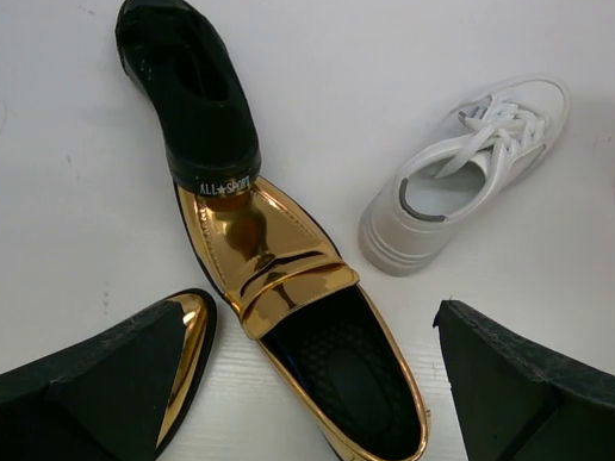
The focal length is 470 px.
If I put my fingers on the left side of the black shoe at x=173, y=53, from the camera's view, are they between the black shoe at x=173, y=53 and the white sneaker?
no
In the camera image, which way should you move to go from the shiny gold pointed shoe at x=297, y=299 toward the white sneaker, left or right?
right
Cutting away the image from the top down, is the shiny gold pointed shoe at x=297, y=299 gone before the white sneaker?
no
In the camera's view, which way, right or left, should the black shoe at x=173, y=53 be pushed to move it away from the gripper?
left
